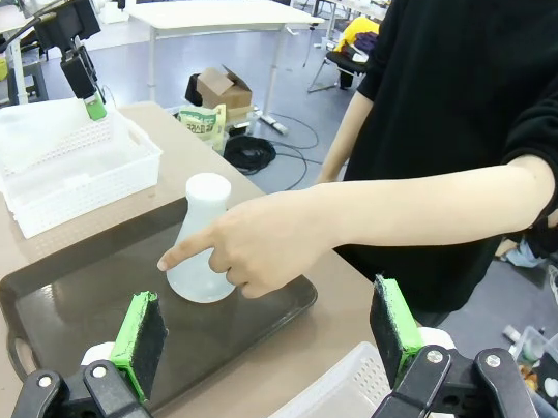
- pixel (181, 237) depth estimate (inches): 17.7
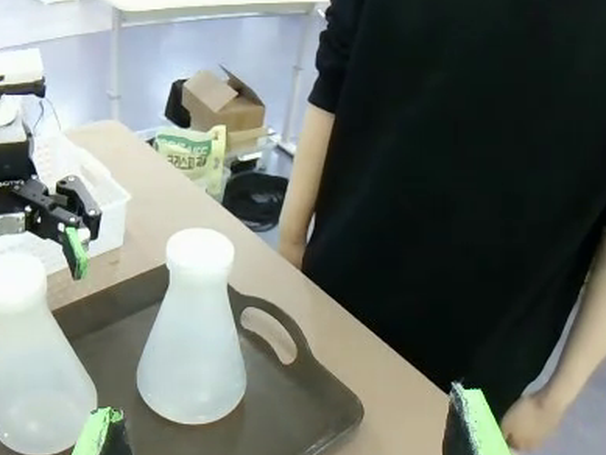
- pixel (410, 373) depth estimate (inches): 23.1
